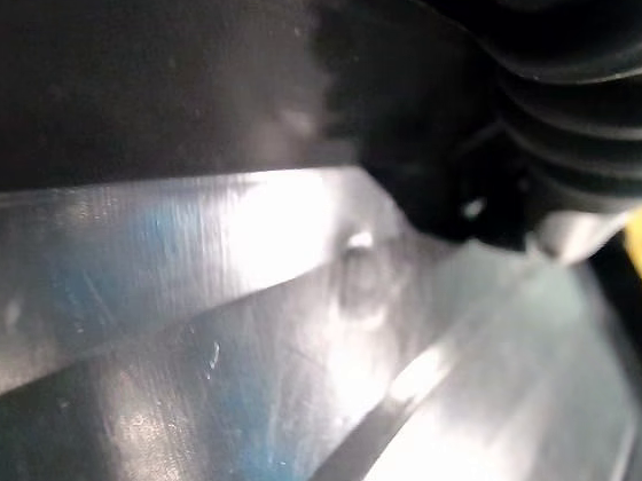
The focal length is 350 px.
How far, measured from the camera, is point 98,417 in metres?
0.041

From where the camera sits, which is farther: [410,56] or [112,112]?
[410,56]

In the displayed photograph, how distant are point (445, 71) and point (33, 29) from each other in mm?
64

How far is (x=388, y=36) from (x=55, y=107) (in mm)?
51

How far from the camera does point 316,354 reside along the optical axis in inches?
2.52

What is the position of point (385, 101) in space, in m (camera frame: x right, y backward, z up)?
(0.012, -0.068, 0.027)

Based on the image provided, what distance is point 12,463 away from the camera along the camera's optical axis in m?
0.035

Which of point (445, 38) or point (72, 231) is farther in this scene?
point (445, 38)

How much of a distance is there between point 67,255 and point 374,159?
5.6 cm

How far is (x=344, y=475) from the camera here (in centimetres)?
5.8

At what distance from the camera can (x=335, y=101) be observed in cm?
6.4

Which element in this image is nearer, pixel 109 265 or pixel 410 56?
pixel 109 265

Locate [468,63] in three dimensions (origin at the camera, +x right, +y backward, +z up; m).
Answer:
(0.029, -0.070, 0.035)

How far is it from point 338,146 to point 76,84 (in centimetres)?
4.1

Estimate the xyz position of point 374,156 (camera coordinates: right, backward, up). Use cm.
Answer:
(1.1, -7.4, 1.8)

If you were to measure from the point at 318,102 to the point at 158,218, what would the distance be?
0.110ft

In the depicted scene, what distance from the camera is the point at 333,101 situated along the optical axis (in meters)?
0.064

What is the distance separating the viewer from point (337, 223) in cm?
7.0

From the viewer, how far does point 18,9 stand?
1.56 inches

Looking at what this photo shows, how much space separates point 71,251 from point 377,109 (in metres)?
0.055

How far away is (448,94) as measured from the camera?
0.237 feet
